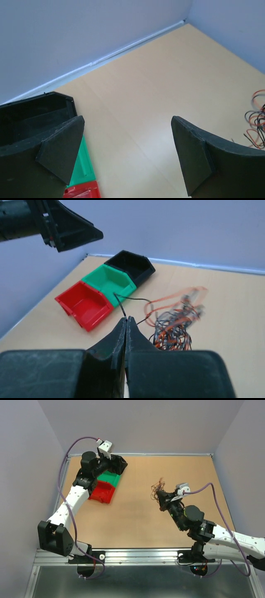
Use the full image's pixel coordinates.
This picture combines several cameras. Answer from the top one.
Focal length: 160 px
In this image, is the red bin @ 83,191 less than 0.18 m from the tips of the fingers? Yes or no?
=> No.
